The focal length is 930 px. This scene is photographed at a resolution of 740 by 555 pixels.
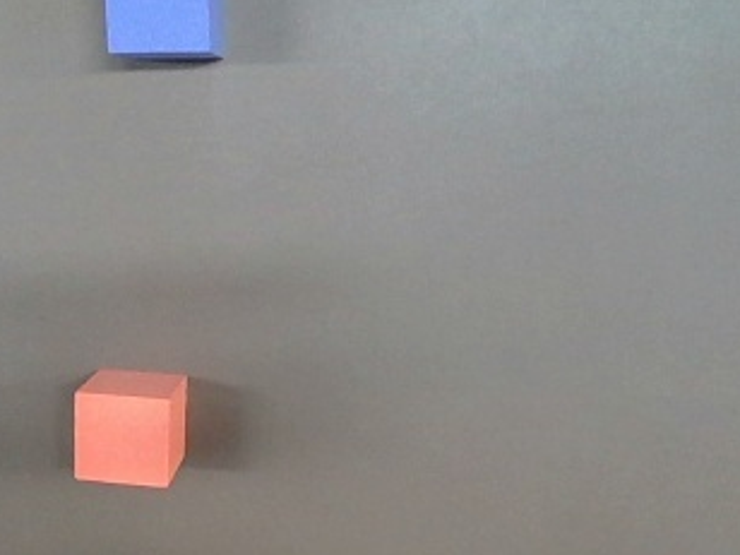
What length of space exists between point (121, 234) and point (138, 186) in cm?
3.4

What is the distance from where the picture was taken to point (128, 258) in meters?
0.62

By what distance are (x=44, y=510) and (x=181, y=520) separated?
0.10 m

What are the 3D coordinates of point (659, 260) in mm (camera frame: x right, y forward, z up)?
(189, 630, 9)

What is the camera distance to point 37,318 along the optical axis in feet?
2.07

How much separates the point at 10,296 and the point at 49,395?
74 mm

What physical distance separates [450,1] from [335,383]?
0.26m

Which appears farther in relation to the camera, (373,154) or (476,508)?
(476,508)

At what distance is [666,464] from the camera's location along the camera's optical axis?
2.146ft

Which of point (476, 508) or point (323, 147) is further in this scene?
point (476, 508)

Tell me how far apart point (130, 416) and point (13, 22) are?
0.868 feet

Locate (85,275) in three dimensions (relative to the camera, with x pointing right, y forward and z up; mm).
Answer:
(-195, 626, 1)

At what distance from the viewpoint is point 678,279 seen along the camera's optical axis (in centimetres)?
63.2

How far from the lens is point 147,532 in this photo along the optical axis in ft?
2.16

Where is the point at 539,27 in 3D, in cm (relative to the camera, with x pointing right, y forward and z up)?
(10.4, 60.3, 15.3)

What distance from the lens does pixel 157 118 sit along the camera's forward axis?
2.000ft

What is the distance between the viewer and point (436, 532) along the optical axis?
26.04 inches

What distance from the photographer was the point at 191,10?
0.54 metres

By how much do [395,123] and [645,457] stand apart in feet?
0.94

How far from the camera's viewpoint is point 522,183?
24.40 inches
